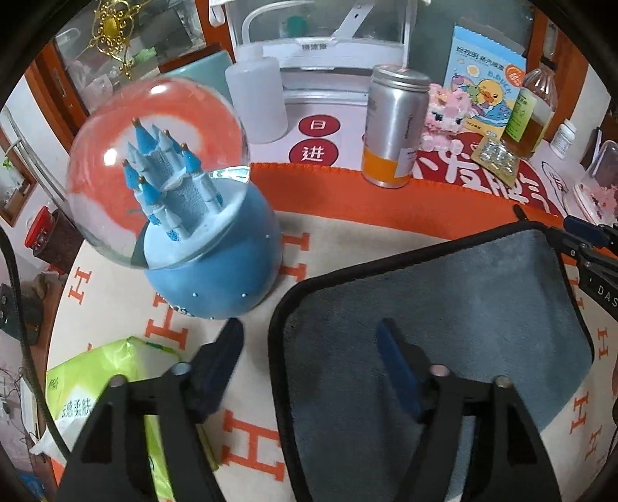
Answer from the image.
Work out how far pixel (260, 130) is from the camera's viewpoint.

Around 0.256 meters.

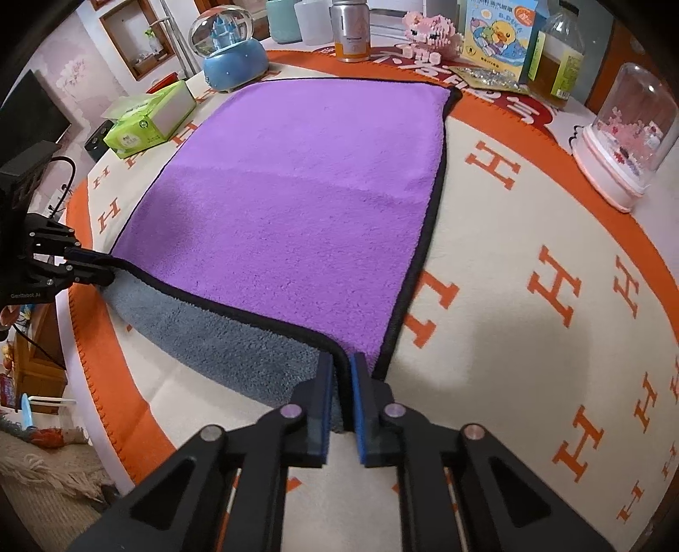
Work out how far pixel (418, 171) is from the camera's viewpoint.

Around 0.174 meters.

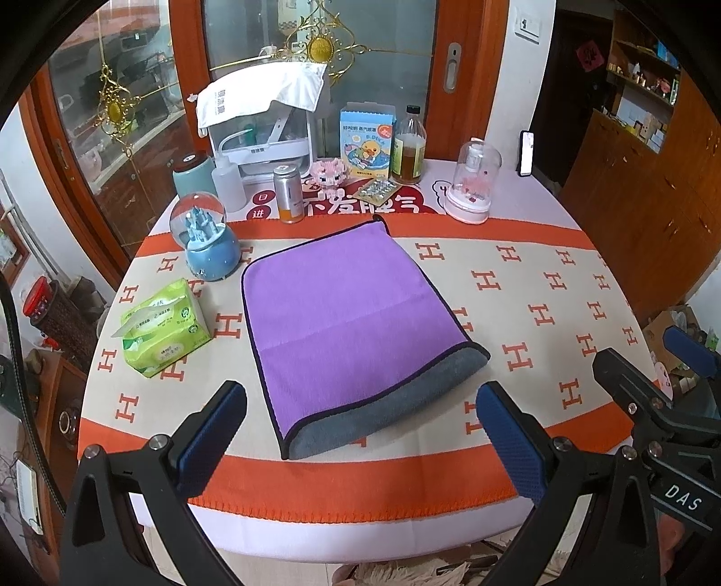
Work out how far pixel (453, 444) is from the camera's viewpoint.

Around 0.302 meters.

